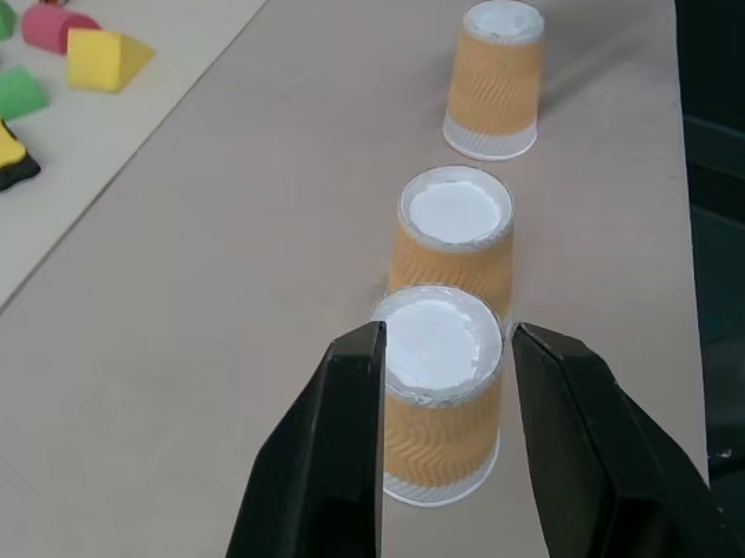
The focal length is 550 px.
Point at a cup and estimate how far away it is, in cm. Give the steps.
Pixel: (499, 64)
Endpoints: (452, 76), (539, 83)
Span in pixels = sqrt((539 - 452)^2 + (83 - 76)^2) = 87 px
Physical span ≈ 5.8 cm
Distance from the camera = focal length * physical span / span in pixels = 550 * 5.8 / 87 = 36.7 cm
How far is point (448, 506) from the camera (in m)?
0.238
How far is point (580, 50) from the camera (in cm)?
46.7
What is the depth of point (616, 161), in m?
0.378
